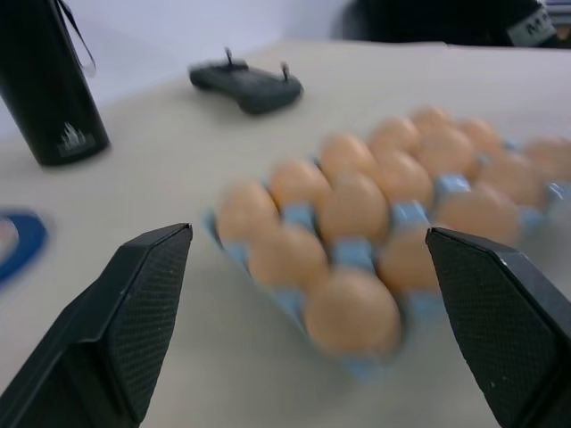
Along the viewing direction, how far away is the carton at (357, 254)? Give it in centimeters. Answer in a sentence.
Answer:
The z-distance from the camera to the carton at (357, 254) is 17.6 cm.
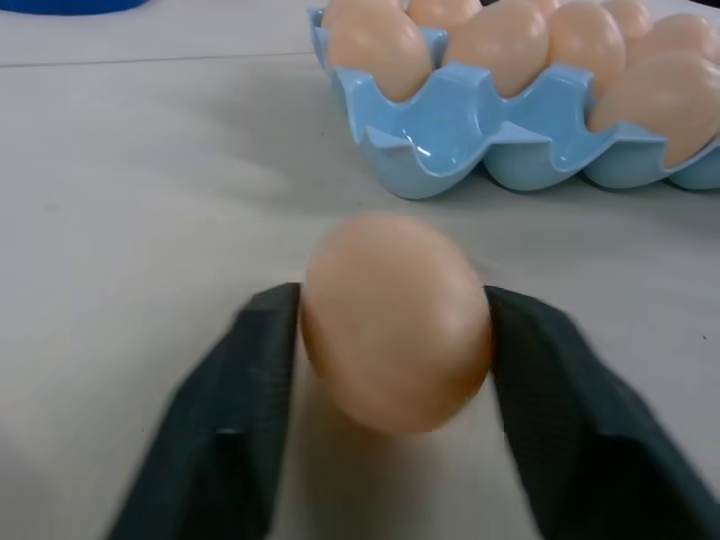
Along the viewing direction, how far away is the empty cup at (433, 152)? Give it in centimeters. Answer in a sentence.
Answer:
The z-distance from the camera to the empty cup at (433, 152) is 15.4 cm.
